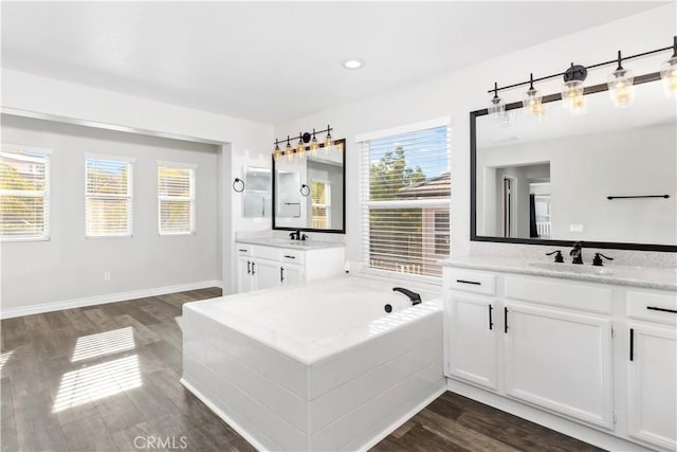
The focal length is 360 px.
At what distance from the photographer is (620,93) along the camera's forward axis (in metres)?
2.13

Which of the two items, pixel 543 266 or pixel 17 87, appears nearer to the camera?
pixel 543 266

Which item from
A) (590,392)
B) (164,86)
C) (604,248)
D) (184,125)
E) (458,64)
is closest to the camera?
(590,392)

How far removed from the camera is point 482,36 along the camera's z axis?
248 centimetres

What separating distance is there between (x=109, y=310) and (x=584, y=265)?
201 inches

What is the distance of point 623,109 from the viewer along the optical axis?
2219 millimetres

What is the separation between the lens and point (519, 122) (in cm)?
267

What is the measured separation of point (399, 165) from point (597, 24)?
1765 millimetres

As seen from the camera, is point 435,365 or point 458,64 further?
point 458,64

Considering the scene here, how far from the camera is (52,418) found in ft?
7.13

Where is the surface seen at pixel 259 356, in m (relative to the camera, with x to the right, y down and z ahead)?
(-0.41, 0.68, 1.88)

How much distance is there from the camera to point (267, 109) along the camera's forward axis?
4.25m

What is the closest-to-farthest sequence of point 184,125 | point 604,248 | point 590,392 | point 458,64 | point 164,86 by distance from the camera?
point 590,392
point 604,248
point 458,64
point 164,86
point 184,125

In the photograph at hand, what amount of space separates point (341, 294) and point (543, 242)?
167 centimetres

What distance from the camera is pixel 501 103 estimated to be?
8.73ft

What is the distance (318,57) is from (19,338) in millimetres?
3926

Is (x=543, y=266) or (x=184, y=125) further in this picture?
(x=184, y=125)

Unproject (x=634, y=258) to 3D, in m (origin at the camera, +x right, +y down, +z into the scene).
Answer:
(1.81, 0.20, 2.19)

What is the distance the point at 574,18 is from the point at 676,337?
1912mm

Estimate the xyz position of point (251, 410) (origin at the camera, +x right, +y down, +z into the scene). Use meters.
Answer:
(-0.48, 1.01, 1.96)

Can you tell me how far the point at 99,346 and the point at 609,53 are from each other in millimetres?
4659

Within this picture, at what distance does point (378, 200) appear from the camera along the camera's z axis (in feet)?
12.2

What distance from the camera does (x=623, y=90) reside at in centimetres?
212
